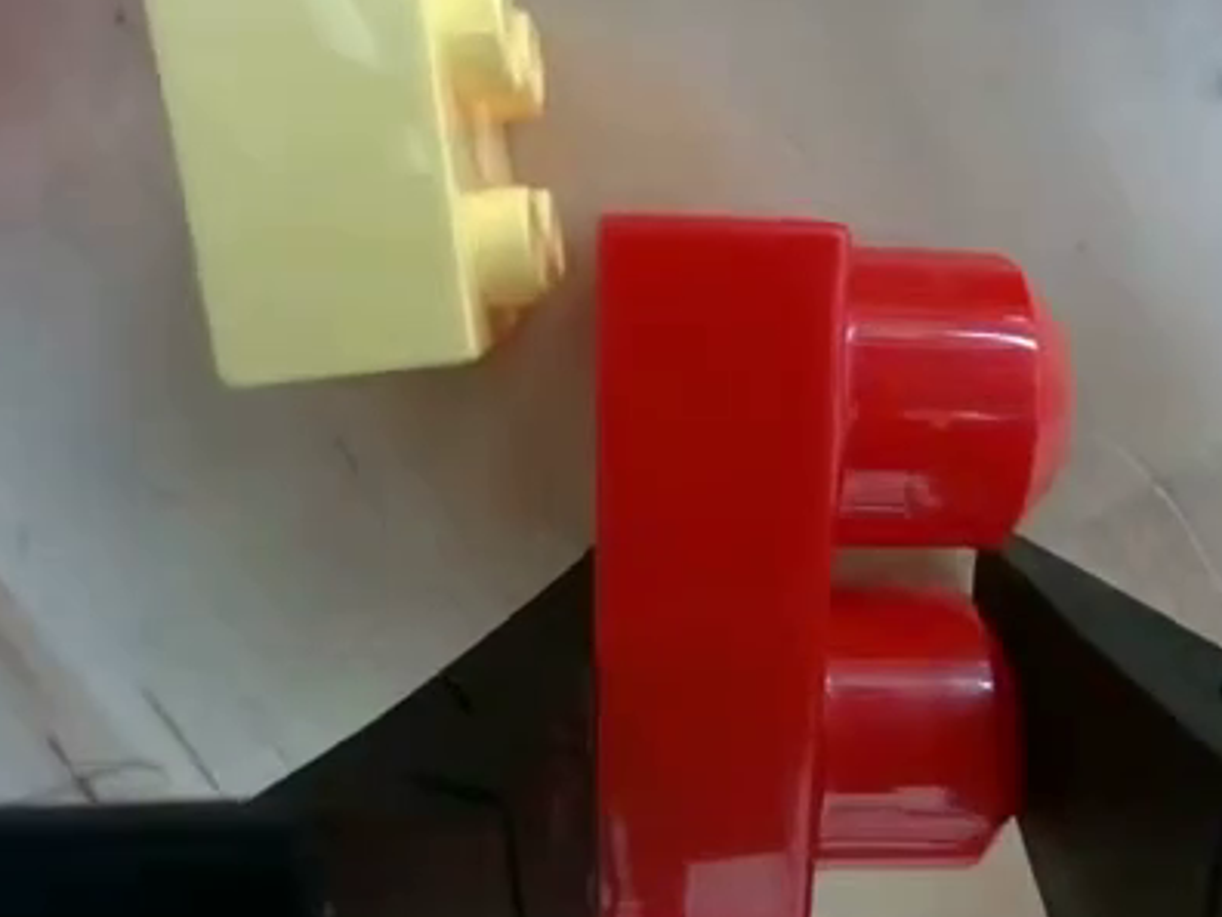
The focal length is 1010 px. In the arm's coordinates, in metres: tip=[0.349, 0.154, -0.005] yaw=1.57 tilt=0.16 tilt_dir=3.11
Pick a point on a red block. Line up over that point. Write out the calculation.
Red block: at (763, 619)
Going straight down, the gripper lands at: (823, 598)
Offset right in the image ≈ -0.008 m
Offset up in the image ≈ 0.010 m (measured parallel to the ground, though from here the point appears below the landing spot)
Image right, in the arm's axes = (cos(yaw), sin(yaw)) = (cos(1.57), sin(1.57)) = (0.001, 1.000)
Image up, in the arm's axes = (-sin(yaw), cos(yaw)) = (-1.000, 0.001)
Move = offset right × image right + offset up × image up = -0.008 × (0.001, 1.000) + 0.010 × (-1.000, 0.001) = (-0.010, -0.008) m
New position = tip + move = (0.349, 0.154) + (-0.010, -0.008) = (0.339, 0.146) m
Length of the move = √((-0.010)² + (-0.008)²) = 0.013 m
Lined up to begin with (within 0.02 m)? 0.013 < 0.02, so yes
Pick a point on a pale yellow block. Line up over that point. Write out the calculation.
Pale yellow block: at (347, 140)
Going straight down, the gripper lands at: (823, 598)
Offset right in the image ≈ -0.038 m
Offset up in the image ≈ 0.046 m
Image right, in the arm's axes = (cos(yaw), sin(yaw)) = (cos(1.57), sin(1.57)) = (0.001, 1.000)
Image up, in the arm's axes = (-sin(yaw), cos(yaw)) = (-1.000, 0.001)
Move = offset right × image right + offset up × image up = -0.038 × (0.001, 1.000) + 0.046 × (-1.000, 0.001) = (-0.046, -0.038) m
New position = tip + move = (0.349, 0.154) + (-0.046, -0.038) = (0.303, 0.116) m
Length of the move = √((-0.046)² + (-0.038)²) = 0.060 m
Lined up to begin with (within 0.02 m)? 0.060 ≥ 0.02, so no
